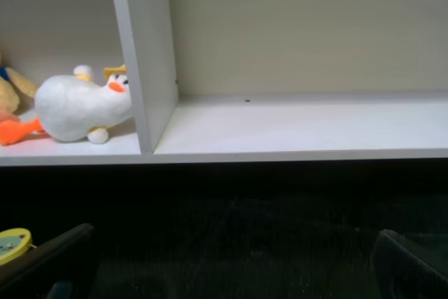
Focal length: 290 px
Q: Give the lateral move that would center the gripper on the duck plush at pixel column 82, row 108.
A: 17.1 cm left
Q: The duck plush at pixel column 82, row 108 — how far ahead of the fingertips along the approach axis?
A: approx. 21.6 cm
